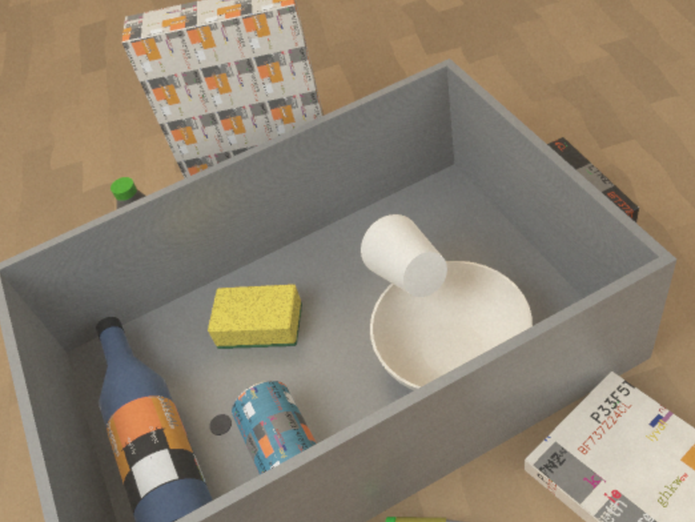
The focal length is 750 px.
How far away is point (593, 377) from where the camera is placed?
0.782 metres

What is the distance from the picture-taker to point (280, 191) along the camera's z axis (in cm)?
94.7

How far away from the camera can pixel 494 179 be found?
3.148 ft

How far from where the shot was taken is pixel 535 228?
0.913 metres

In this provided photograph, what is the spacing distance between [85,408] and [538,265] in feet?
1.886

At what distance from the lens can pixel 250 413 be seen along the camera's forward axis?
2.571 feet

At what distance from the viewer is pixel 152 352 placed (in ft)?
3.075

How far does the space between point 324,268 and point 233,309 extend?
0.138 m

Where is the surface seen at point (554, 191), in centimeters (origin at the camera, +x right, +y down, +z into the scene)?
(22.9, -7.7, 82.7)

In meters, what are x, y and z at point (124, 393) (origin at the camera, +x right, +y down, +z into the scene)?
(-0.240, 0.143, 0.811)

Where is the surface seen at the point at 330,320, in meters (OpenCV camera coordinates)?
(-0.020, 0.073, 0.923)

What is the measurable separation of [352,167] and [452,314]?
0.237 meters

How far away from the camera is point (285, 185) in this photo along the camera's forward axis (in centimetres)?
94.5

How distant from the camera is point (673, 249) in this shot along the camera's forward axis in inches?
35.75

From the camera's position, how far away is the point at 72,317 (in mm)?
927

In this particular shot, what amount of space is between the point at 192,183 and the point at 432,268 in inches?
11.74
